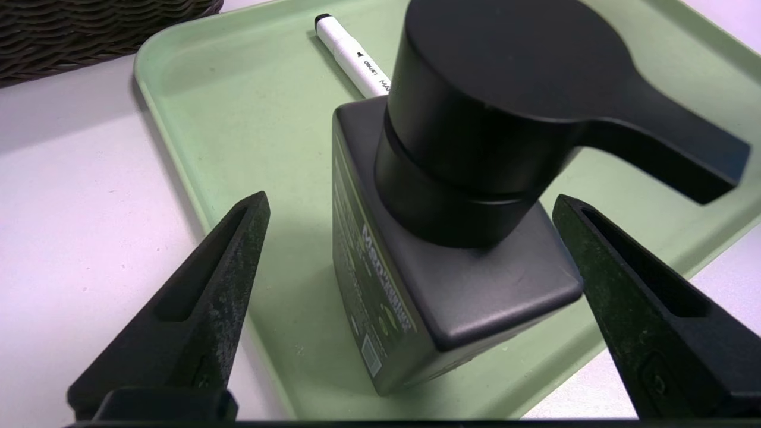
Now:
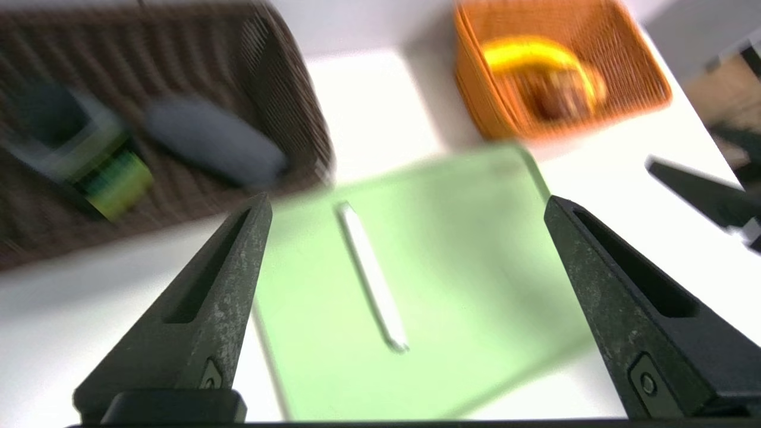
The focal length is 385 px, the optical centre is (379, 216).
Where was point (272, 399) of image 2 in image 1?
hidden
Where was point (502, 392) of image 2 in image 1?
[688, 260]
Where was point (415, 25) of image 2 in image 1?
out of view
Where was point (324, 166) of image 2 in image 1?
out of view
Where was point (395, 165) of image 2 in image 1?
out of view
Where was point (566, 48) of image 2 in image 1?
out of view
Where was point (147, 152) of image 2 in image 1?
out of view
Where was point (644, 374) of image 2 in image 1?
on the gripper
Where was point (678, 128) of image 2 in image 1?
out of view
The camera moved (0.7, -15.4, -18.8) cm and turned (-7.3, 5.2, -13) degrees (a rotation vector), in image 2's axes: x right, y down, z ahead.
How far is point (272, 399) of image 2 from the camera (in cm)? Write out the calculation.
Same point in image 1: hidden, so can't triangulate
Estimated depth ≈ 34.4 cm
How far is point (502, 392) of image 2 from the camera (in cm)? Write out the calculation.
Same point in image 1: (688, 260)
Lens distortion: small
With the camera's turn undone = (688, 260) rotated by (7.3, -5.2, 13) degrees = (619, 269)
Disparity in y = 269 - 392 = -123 px
Pixels from centre = 269 - 216 = 53 px
Depth = (focal length × move down - pixels from centre × move ahead) / disparity = (385 × (-15.4) - 53 × (-18.8)) / (-123) = (-5929 - (-996.4)) / (-123) = -4932.6 / (-123) = 40.1 cm
